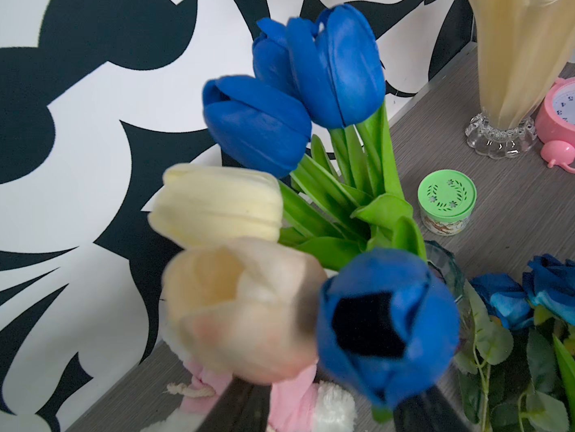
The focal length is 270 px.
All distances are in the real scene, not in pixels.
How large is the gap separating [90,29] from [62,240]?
0.196 meters

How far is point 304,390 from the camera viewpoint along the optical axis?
287 millimetres

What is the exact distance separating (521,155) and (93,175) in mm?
529

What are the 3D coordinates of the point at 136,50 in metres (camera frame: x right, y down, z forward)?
(-0.134, -0.141, 0.265)

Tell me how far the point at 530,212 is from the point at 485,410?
0.739 ft

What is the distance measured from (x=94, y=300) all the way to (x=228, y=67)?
0.309 metres

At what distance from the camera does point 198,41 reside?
28.4 centimetres

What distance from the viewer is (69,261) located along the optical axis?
33.7cm

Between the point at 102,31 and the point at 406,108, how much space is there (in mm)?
455

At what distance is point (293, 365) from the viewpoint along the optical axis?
0.073 meters

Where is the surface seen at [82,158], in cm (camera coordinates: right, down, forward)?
(-19.1, -5.2, 29.0)

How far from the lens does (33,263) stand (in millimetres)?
319

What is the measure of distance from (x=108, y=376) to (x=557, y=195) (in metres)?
0.664

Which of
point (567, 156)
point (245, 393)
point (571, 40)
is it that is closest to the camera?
point (245, 393)

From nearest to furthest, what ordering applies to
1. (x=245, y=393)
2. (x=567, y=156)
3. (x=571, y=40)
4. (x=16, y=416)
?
1. (x=245, y=393)
2. (x=571, y=40)
3. (x=567, y=156)
4. (x=16, y=416)

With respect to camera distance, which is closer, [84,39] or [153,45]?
[84,39]

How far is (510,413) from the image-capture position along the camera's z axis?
0.224 m

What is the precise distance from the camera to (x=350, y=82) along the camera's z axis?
0.107 metres

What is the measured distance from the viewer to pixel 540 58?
236 mm

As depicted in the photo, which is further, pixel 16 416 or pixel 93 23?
pixel 16 416

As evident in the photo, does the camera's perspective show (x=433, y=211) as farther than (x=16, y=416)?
No

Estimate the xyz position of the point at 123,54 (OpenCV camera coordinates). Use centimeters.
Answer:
(-14.3, -13.5, 26.2)

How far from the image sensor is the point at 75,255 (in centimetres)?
33.6
